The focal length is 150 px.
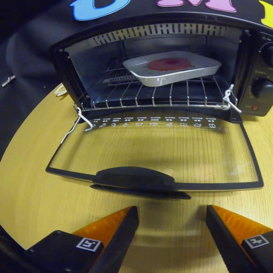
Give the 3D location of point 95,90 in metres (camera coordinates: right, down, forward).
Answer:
(-0.082, -0.097, 0.256)

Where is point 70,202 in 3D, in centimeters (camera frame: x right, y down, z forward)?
(-10.9, 10.9, 18.8)

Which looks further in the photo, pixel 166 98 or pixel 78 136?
pixel 78 136

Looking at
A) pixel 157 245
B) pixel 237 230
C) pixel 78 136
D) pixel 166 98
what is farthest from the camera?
pixel 78 136

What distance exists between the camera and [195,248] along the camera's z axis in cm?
10.5

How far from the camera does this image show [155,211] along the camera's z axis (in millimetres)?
149

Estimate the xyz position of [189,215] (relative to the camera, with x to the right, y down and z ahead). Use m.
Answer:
(0.055, 0.102, 0.134)

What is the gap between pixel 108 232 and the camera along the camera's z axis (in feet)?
0.290

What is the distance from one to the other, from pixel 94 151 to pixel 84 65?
0.168 meters

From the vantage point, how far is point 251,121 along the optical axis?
7.54 inches

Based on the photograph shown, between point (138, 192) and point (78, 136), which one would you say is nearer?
point (138, 192)

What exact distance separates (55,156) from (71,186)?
0.081 metres

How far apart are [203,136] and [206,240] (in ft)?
0.532

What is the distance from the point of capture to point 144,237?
13.1cm

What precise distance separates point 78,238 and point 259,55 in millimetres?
257

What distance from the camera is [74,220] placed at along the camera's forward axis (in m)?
0.167

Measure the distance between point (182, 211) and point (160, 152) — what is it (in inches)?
3.72

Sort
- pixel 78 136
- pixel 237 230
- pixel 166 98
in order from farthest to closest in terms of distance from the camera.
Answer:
pixel 78 136, pixel 166 98, pixel 237 230

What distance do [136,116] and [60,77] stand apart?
0.155 meters

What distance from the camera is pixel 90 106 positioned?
246mm

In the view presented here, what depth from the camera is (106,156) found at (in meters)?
0.219

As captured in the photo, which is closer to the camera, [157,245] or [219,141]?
[157,245]

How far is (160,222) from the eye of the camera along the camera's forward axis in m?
0.139
